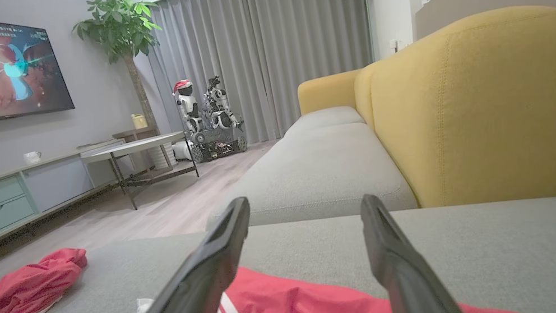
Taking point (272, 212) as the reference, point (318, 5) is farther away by 2.82 meters.
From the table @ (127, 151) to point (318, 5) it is 2.78 meters.
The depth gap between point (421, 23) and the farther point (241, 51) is 2.31 meters.
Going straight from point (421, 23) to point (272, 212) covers 1.43 meters.
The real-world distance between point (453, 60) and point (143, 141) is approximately 2.36 meters.
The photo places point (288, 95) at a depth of 3.81 meters.
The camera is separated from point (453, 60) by 0.50 meters.
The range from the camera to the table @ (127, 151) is 2.10 meters.
